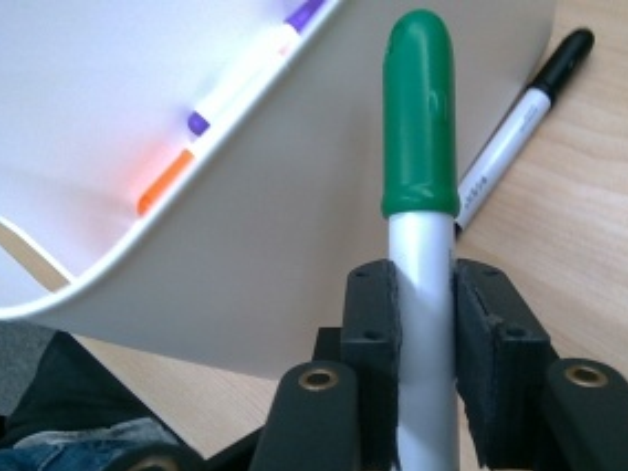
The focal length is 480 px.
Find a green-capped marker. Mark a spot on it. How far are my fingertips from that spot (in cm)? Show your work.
Where the fingertips would meet: at (419, 293), depth ≈ 11.2 cm
Green-capped marker: at (419, 162), depth ≈ 9.4 cm
Ahead = object depth - fingertip depth = 9.4 - 11.2 = -1.8 cm
Right of the fingertips ≈ -0.1 cm
Down from the fingertips ≈ -2.7 cm
Distance = √(ahead² + right² + down²) = √((-1.8)² + (-0.1)² + (-2.7)²) = 3.2 cm
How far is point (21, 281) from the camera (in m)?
0.143
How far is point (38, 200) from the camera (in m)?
0.230
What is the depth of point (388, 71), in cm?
10.2
